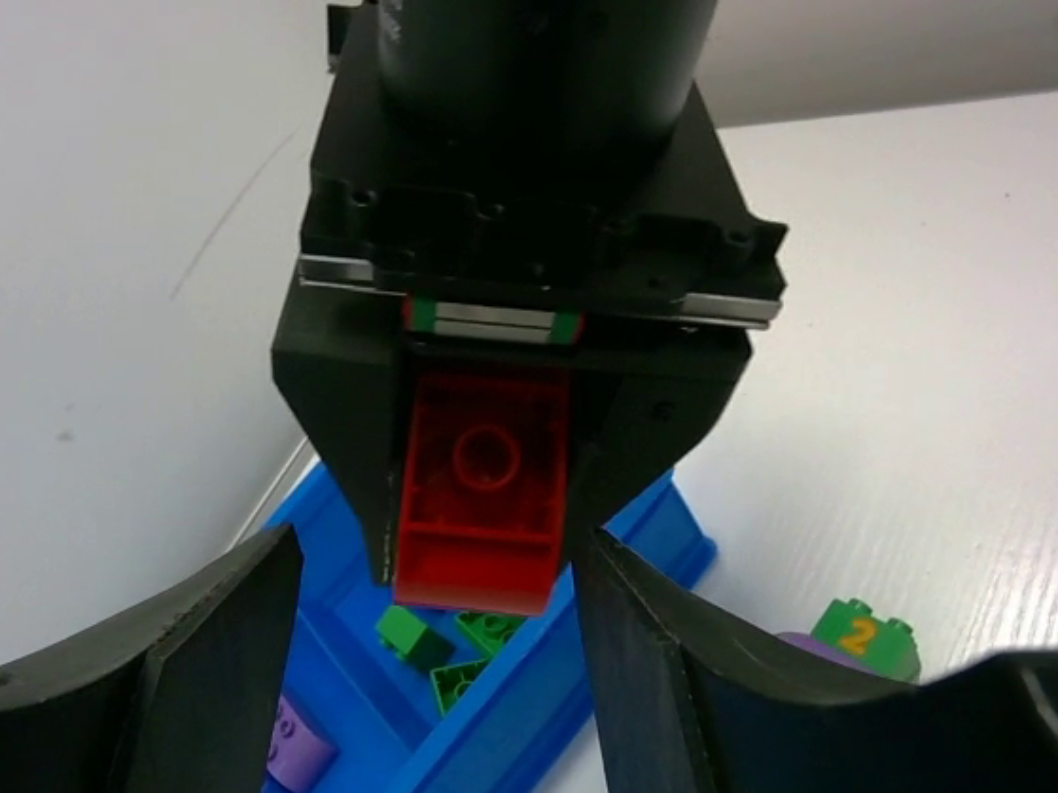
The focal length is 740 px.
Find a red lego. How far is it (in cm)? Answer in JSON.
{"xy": [483, 493], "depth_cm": 15.0}
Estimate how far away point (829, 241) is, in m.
0.442
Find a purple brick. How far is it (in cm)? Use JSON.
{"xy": [298, 757], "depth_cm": 40.7}
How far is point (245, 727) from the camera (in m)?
0.115
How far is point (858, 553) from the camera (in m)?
0.332
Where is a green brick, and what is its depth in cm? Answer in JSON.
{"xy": [882, 644], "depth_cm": 28.0}
